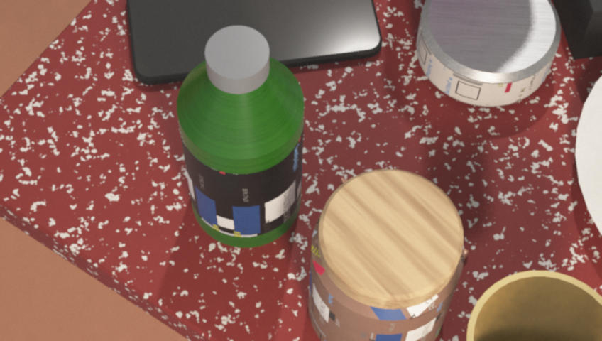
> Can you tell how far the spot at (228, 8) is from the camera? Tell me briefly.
The depth is 27.3 inches.
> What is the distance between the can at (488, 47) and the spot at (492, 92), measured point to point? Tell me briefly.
Straight line: 1.1 inches.
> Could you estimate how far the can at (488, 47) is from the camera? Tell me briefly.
It's about 25.6 inches away.
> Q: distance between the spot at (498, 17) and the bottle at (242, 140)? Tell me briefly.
roughly 8.4 inches
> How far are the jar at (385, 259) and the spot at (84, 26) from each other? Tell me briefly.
It comes to 11.3 inches.
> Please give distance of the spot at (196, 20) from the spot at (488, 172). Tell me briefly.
About 8.1 inches, straight-line.
